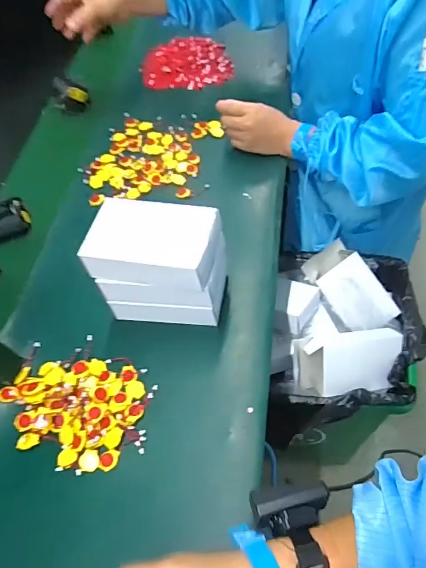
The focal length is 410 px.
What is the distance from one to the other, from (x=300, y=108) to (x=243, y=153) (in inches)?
5.63

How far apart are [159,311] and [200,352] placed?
78mm

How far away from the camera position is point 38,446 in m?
0.47

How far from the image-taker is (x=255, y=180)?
69.4 cm

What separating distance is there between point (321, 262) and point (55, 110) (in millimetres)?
583

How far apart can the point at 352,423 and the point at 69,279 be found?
2.651 ft

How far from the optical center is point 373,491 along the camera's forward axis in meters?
0.33

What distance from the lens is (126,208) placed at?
51.0cm

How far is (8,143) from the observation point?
0.99 m

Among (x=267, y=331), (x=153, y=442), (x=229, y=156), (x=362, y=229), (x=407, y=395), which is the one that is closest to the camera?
(x=153, y=442)

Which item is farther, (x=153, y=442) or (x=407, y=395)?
(x=407, y=395)

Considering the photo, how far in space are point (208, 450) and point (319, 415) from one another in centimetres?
22.2

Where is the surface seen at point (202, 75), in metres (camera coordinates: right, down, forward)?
(-0.015, -0.414, 0.925)

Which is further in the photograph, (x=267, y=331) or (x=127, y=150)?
(x=127, y=150)

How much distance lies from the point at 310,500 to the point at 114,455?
23.0 centimetres

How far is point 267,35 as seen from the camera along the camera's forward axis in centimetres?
95.5

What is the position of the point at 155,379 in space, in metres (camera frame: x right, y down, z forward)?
(-0.070, 0.120, 0.503)

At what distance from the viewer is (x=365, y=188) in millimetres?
649

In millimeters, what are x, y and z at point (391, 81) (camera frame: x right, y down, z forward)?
(250, -274, 597)

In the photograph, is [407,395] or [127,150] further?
[127,150]

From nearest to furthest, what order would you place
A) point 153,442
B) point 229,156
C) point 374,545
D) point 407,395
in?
point 374,545, point 153,442, point 407,395, point 229,156

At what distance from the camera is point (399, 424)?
1.03 metres

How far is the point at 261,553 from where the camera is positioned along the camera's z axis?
0.30 meters
